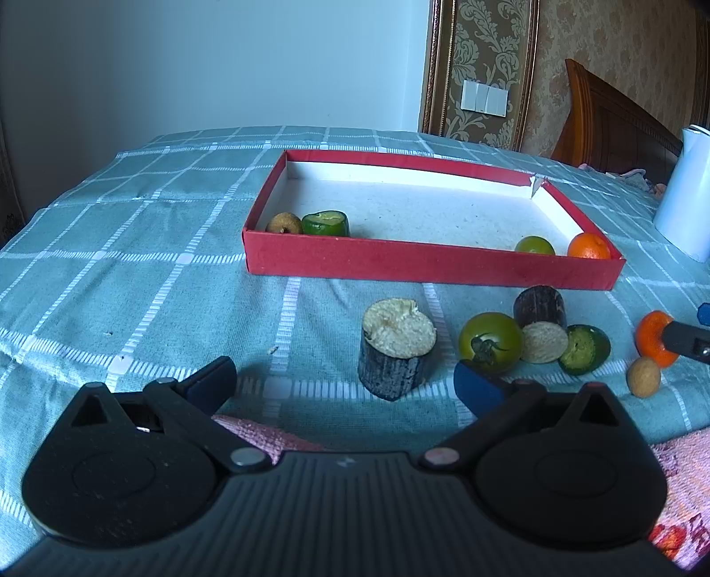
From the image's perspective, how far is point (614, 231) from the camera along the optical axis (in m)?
0.344

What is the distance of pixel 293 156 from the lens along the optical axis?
34.2cm

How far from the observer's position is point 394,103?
2.687 feet

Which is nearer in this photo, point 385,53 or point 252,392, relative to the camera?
point 252,392

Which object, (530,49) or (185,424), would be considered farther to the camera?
(530,49)

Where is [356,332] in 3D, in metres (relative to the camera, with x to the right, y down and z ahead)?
(0.006, 0.028, 0.182)

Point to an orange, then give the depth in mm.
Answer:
(589,247), 224 mm

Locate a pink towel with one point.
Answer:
(684, 471)

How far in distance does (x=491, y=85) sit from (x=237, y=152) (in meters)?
0.773

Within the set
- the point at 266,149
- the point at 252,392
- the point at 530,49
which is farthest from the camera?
the point at 530,49

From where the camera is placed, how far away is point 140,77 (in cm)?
58.9

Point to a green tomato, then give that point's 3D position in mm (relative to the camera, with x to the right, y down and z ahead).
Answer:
(491, 342), at (70, 29, 145)

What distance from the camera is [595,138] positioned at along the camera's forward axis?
0.885 metres

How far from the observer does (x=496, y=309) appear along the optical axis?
20.3 centimetres

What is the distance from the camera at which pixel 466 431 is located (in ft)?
0.227

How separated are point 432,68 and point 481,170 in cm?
54.7

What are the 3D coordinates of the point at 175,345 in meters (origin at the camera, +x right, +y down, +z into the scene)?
(-0.093, 0.035, 0.162)

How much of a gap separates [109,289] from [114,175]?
300mm

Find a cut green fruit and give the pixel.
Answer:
(326, 223)

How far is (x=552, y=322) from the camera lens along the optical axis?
0.489 ft

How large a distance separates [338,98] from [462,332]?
0.805 meters

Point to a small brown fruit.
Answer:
(644, 377)

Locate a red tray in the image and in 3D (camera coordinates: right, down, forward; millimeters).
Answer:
(426,266), at (53, -10, 209)
